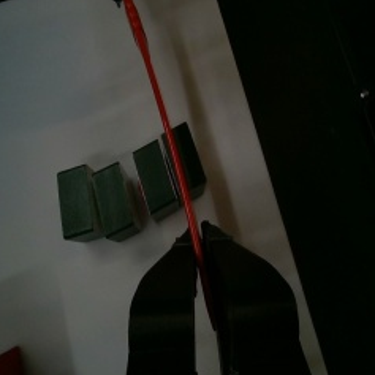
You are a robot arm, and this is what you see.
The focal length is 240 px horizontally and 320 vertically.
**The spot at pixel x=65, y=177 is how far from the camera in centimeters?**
18 cm

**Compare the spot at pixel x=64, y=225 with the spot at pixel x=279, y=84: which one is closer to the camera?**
the spot at pixel x=64, y=225

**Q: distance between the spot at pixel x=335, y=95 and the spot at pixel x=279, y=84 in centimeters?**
5 cm

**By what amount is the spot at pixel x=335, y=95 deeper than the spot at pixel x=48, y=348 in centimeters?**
3 cm

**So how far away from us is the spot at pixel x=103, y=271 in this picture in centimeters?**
21 cm

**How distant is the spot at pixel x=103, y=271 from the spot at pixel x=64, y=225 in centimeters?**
5 cm

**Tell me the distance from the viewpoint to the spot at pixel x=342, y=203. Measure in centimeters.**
21 cm

